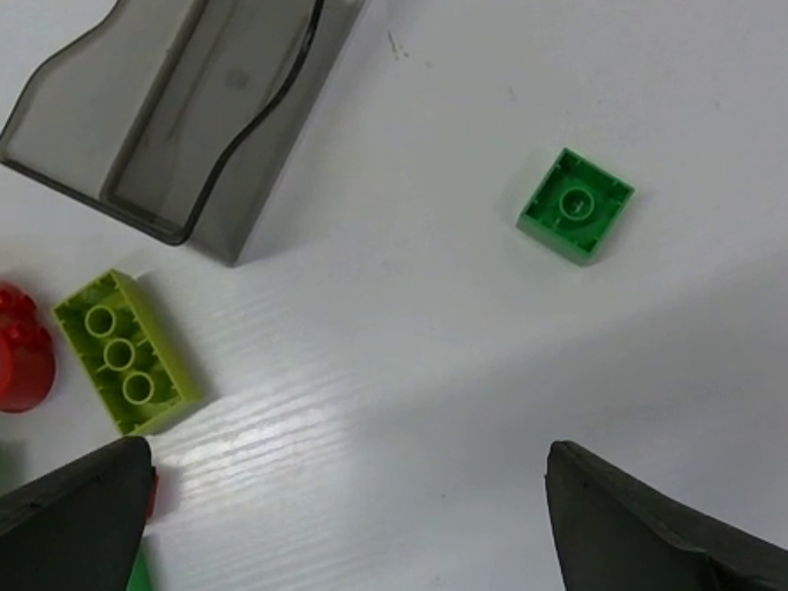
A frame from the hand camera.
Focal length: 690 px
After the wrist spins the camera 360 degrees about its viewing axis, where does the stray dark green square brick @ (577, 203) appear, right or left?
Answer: right
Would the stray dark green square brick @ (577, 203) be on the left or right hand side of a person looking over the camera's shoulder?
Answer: right
